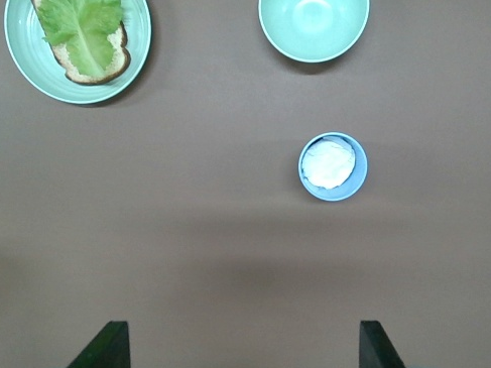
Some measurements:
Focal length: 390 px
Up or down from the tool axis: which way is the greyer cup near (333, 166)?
The gripper should go up.
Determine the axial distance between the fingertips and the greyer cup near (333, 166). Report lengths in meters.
The greyer cup near (333, 166): 0.35 m.
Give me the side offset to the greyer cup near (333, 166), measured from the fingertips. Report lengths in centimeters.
Probably 9 cm to the right.
